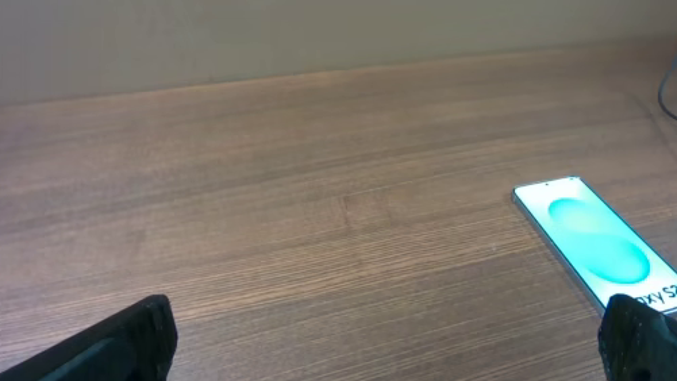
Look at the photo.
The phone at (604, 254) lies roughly 28.2 centimeters from the fingertips.
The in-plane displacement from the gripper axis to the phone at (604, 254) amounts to 15.9 centimeters to the right and 13.2 centimeters down.
